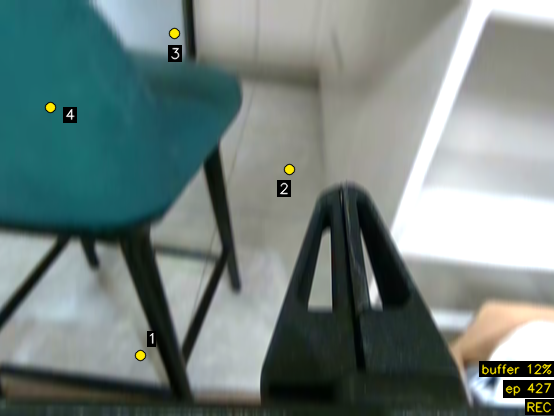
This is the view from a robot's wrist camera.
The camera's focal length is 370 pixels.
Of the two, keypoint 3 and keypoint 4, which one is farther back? Keypoint 3.
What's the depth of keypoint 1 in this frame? 889 mm.
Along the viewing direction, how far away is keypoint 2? 1521 mm.
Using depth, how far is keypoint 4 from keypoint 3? 1979 mm.
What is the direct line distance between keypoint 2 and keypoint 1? 884 mm.
